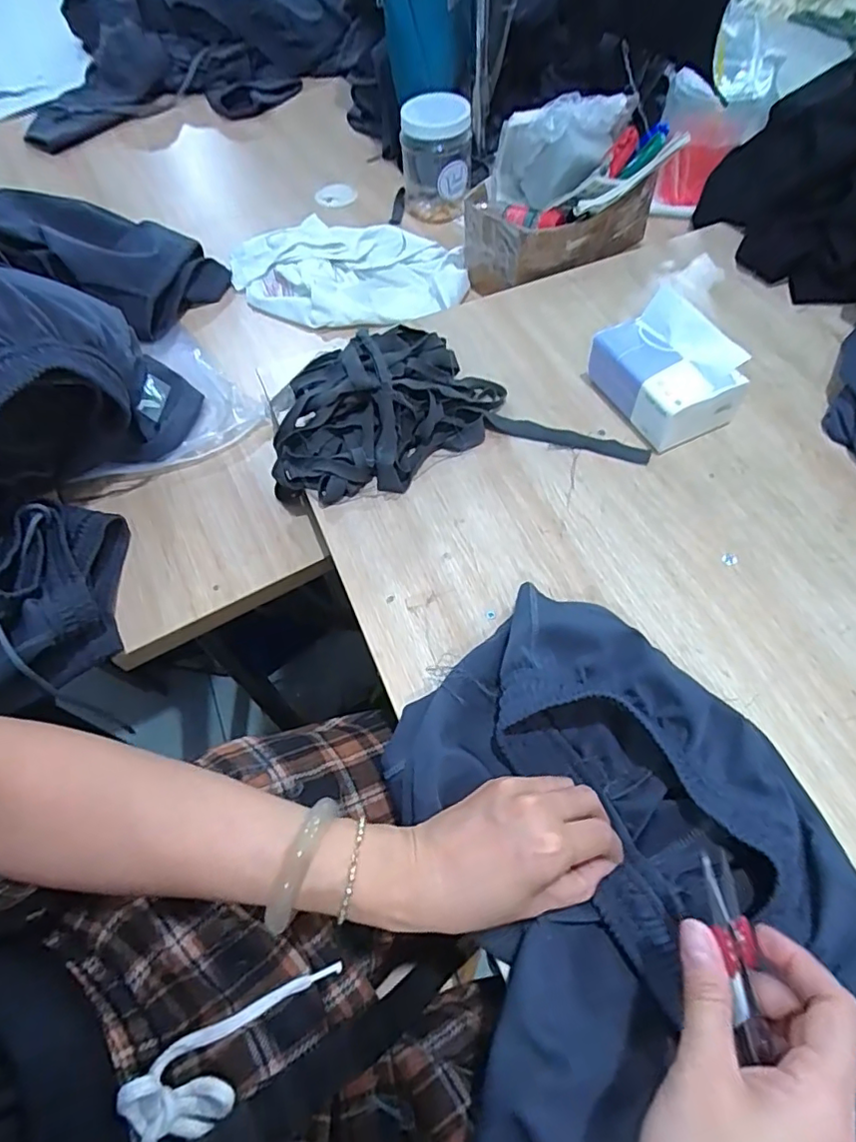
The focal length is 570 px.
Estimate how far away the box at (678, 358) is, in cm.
52.8
